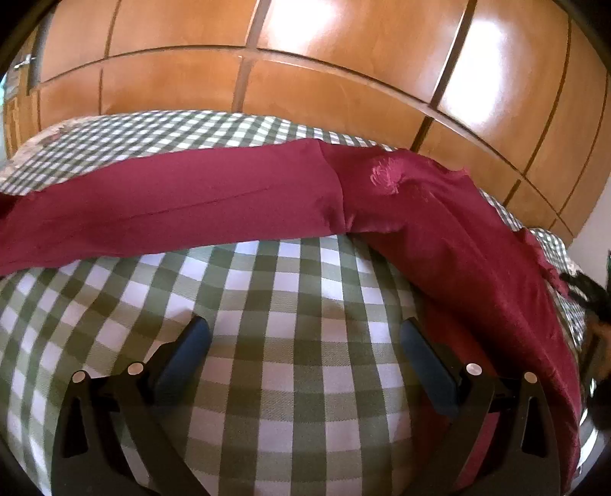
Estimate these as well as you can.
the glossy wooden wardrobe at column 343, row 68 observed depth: 320 mm.
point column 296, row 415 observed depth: 80 mm.
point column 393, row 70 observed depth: 315 mm.
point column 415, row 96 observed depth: 350 mm.
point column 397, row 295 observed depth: 145 mm.
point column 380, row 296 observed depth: 141 mm.
